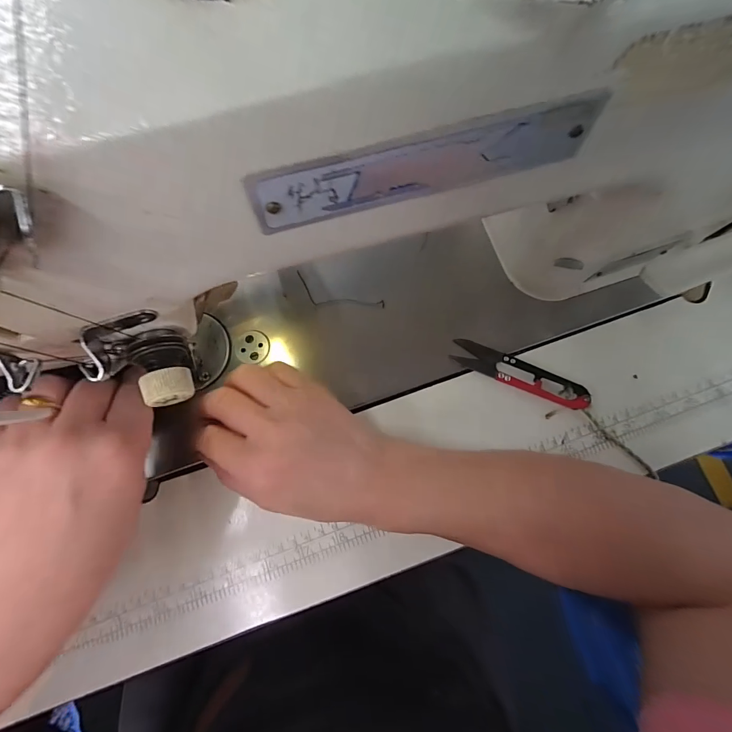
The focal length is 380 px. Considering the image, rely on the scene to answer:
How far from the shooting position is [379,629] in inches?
14.59

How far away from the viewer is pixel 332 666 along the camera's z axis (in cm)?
35.7

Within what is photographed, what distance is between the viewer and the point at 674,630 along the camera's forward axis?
213mm

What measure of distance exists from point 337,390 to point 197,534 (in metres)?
0.14

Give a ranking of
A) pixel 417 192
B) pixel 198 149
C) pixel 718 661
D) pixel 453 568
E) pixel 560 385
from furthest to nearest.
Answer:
pixel 453 568, pixel 560 385, pixel 718 661, pixel 417 192, pixel 198 149

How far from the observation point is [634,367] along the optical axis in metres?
0.30

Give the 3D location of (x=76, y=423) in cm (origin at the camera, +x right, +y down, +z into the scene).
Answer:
(-13.8, 2.7, 17.9)

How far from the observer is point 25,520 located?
0.16 m

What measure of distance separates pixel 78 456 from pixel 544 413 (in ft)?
0.95

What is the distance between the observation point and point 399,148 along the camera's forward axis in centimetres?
10.4

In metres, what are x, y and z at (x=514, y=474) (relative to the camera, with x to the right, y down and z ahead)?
(0.100, 0.073, 0.254)

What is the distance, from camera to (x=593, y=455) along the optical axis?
0.918ft

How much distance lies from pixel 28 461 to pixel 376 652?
34.3 cm

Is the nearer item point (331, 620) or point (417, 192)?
point (417, 192)

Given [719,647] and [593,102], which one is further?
[719,647]

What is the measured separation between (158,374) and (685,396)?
0.36 metres

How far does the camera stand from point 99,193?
0.09 meters

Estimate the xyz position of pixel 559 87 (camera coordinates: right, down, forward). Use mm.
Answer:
(52, -75, 102)

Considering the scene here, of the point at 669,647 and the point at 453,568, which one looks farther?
the point at 453,568

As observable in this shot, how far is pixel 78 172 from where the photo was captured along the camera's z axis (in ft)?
0.29

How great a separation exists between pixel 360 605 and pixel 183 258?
1.259 feet

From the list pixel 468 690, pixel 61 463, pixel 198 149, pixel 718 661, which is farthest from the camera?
pixel 468 690

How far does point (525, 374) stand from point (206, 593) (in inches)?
10.96
